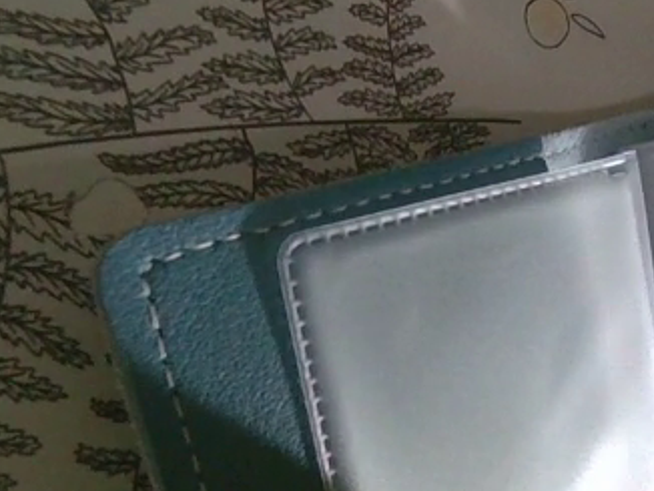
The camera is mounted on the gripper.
Question: How far is the card holder at pixel [510, 381] away from the spot at pixel [29, 63]? A rough figure will do.
Answer: I'd say 7 cm.

Question: What's the range from the camera to the card holder at pixel [510, 381]? A rough figure will do.
Answer: It's about 10 cm away.

Question: Compute the depth of the spot at pixel [149, 47] in camera coordinates. A rough figure will do.
Answer: Estimated at 9 cm.

Question: What's the camera depth reading for the spot at pixel [496, 381]? A rough figure will do.
Answer: Approximately 10 cm.

Question: What is the depth value of the spot at pixel [446, 141]? A rough figure will do.
Answer: 11 cm from the camera.

Question: the depth at the spot at pixel [29, 63]? A rough figure will do.
Answer: The spot at pixel [29, 63] sits about 8 cm away.

Question: Give me the depth of the spot at pixel [17, 443]. A rough figure will do.
Answer: That's 8 cm.

Question: depth from camera for the spot at pixel [372, 207]
A rough figure will do.
Answer: That's 9 cm.

